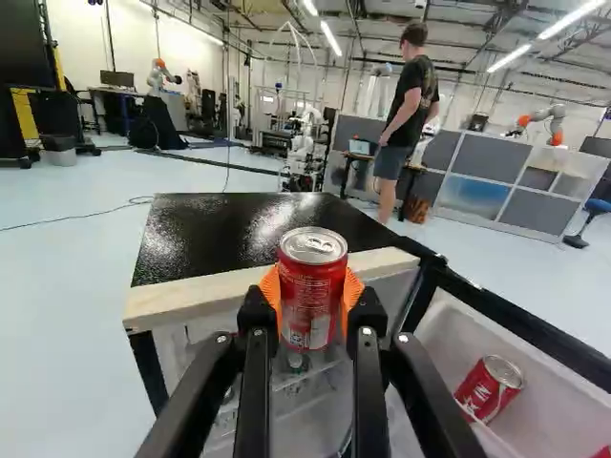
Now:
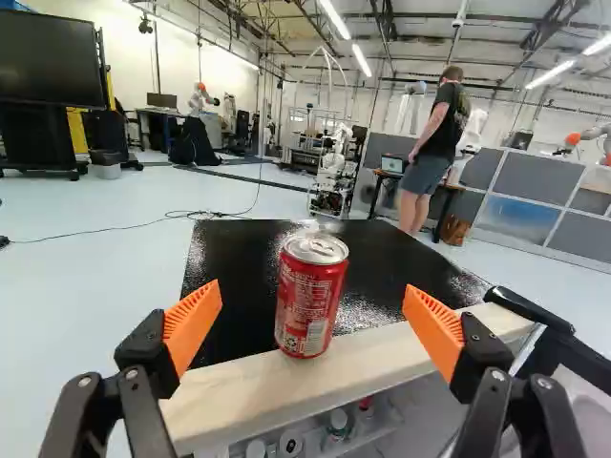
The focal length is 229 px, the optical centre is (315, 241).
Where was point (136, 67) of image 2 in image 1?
[87, 41]
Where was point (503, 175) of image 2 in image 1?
[461, 155]
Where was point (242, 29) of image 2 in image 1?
[203, 1]
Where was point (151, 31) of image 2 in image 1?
[101, 2]
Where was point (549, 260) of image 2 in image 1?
[500, 234]
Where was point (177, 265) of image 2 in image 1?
hidden
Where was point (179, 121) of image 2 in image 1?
[138, 101]
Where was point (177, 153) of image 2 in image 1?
[137, 136]
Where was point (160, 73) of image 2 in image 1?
[114, 49]
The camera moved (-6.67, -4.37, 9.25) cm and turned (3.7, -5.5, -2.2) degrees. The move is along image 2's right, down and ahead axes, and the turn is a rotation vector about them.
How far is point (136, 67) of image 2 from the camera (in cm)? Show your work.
In image 1: (87, 41)
Lens distortion: too large to triangulate
Depth: about 507.1 cm
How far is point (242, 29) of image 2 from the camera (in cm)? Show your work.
In image 1: (203, 1)
Lens distortion: too large to triangulate
Depth: about 672.5 cm
